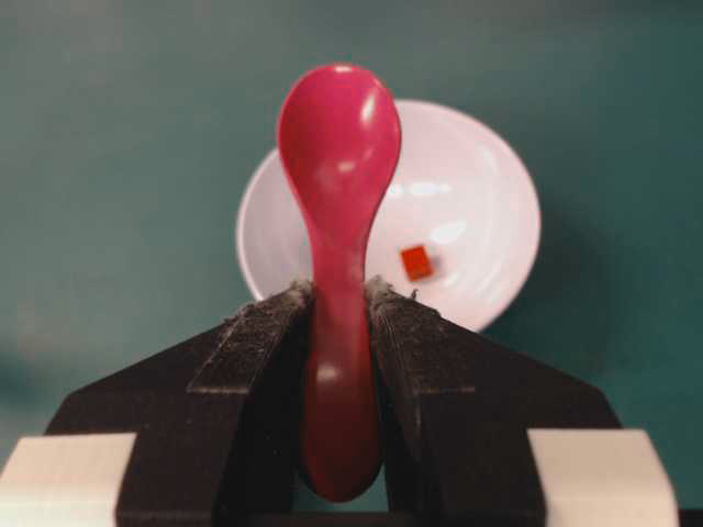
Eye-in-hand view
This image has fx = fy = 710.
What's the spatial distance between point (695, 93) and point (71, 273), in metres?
0.431 metres
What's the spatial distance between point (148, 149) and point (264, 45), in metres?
0.124 metres
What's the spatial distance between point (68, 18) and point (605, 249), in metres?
0.466 metres
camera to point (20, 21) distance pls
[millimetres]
599 millimetres
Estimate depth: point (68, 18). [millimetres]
594 millimetres
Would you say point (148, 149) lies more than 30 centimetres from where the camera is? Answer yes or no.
Yes
